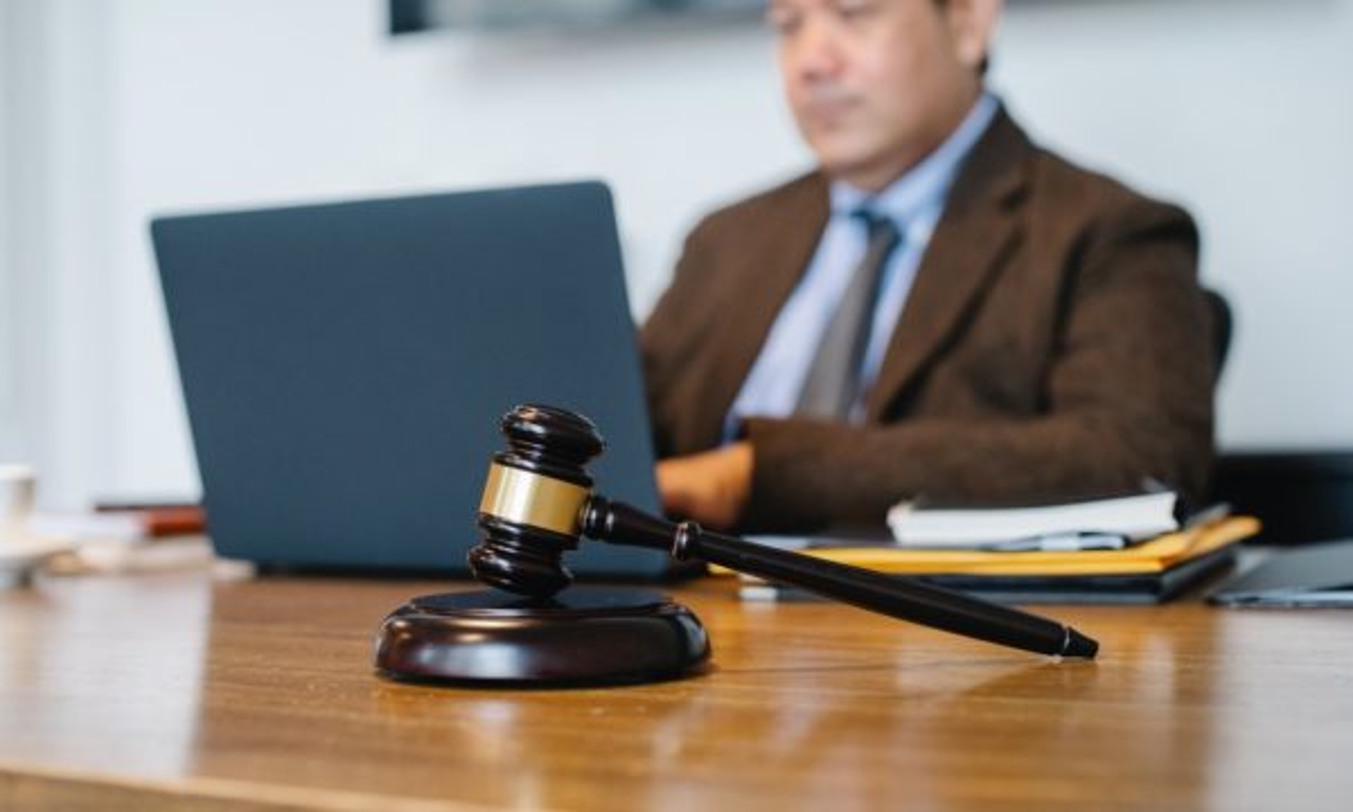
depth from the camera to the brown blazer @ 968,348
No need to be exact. around 2.1 metres
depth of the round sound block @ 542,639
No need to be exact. around 1.1 metres
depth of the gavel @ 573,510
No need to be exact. around 1.1 metres
